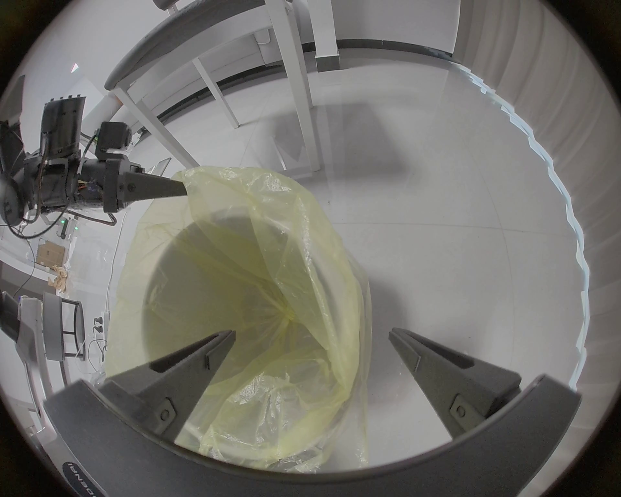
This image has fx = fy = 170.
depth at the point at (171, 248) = 15 centimeters.
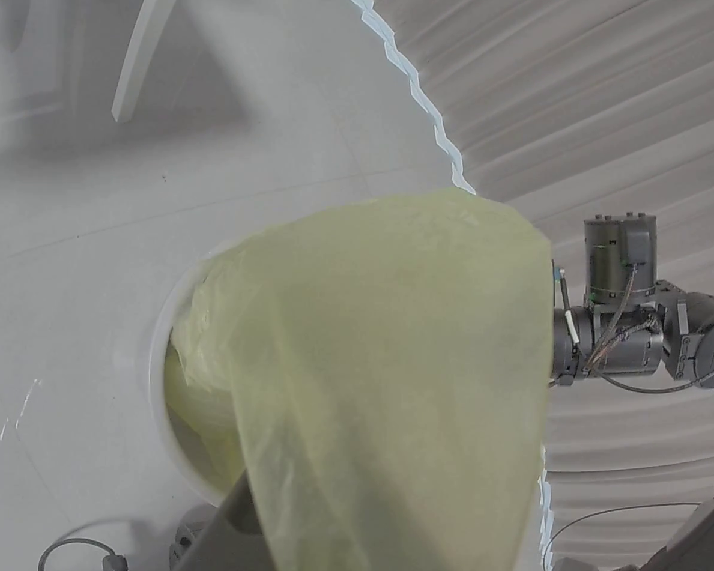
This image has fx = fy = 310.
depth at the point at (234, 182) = 49 centimeters.
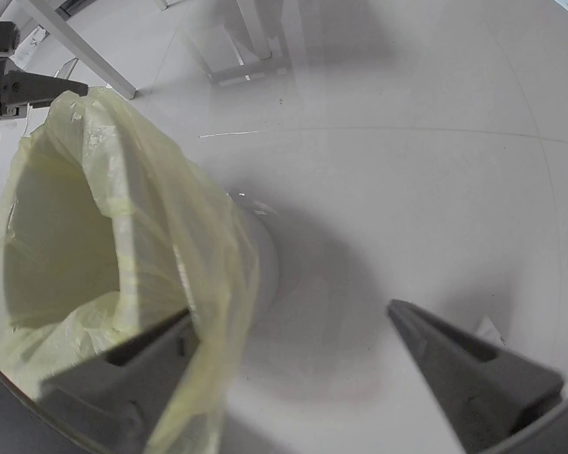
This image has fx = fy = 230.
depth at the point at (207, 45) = 39 centimeters.
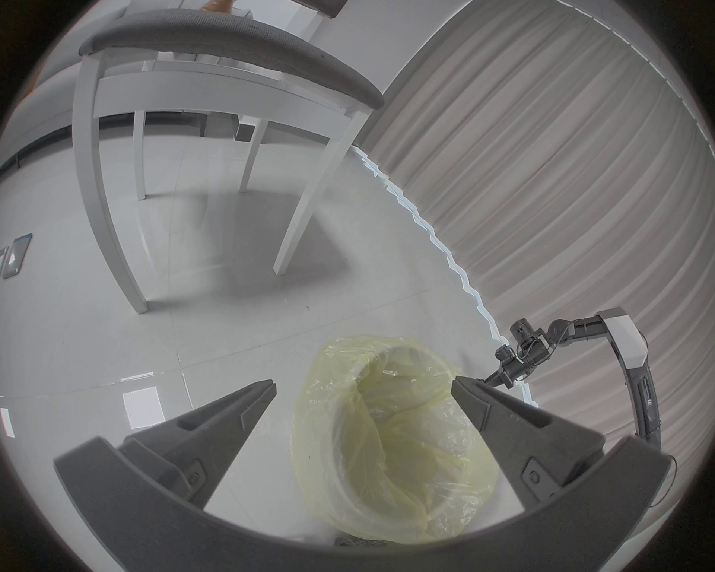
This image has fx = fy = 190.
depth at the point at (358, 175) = 131 centimeters.
